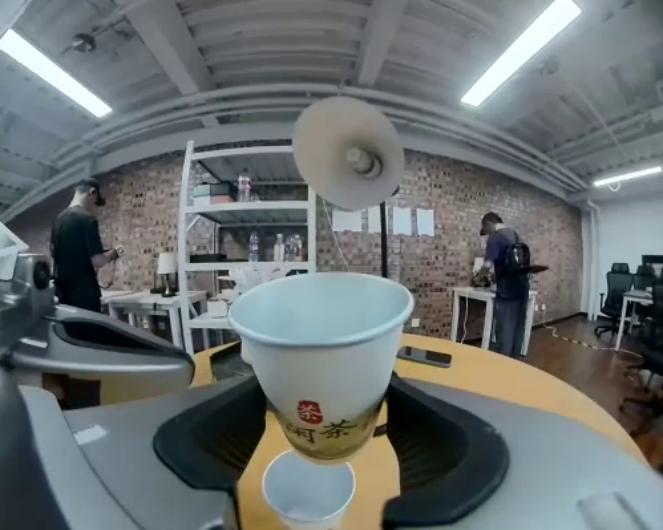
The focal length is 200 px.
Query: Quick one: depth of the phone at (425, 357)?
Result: 1.6 feet
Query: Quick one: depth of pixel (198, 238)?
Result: 5.9 feet
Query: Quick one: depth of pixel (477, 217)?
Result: 7.0 feet
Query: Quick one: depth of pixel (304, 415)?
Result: 0.2 feet
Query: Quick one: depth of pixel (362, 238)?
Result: 6.5 feet
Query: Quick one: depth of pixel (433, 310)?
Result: 6.7 feet
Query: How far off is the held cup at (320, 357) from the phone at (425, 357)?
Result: 1.8 feet
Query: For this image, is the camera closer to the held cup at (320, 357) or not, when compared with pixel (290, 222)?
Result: Yes
